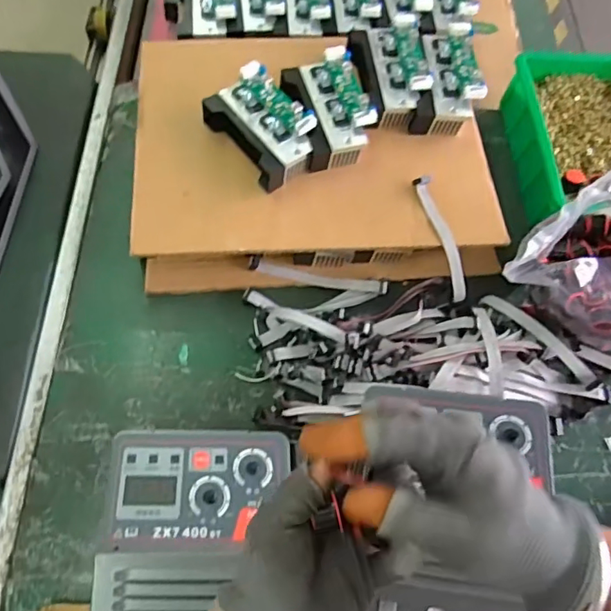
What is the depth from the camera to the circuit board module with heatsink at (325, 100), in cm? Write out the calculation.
Edges: (324, 51), (359, 156)
True span across the line of sight ~ 12.4 cm
Apparent span = sqrt((359 - 324)**2 + (156 - 51)**2) = 111 px
Focal length ~ 510 px
Depth = focal length * true span / apparent span = 510 * 12.4 / 111 = 57.0 cm
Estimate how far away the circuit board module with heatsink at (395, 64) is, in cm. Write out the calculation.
Edges: (369, 28), (406, 128)
True span across the line of sight ~ 12.4 cm
Apparent span = sqrt((406 - 369)**2 + (128 - 28)**2) = 107 px
Depth = focal length * true span / apparent span = 510 * 12.4 / 107 = 59.1 cm
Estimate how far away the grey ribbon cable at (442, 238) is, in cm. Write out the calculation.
Edges: (421, 175), (464, 300)
True span across the line of sight ~ 14.0 cm
Apparent span = sqrt((464 - 421)**2 + (300 - 175)**2) = 132 px
Depth = focal length * true span / apparent span = 510 * 14.0 / 132 = 54.1 cm
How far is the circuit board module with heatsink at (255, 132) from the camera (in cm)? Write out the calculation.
Edges: (230, 86), (305, 170)
True span across the line of sight ~ 12.3 cm
Apparent span = sqrt((305 - 230)**2 + (170 - 86)**2) = 113 px
Depth = focal length * true span / apparent span = 510 * 12.3 / 113 = 55.5 cm
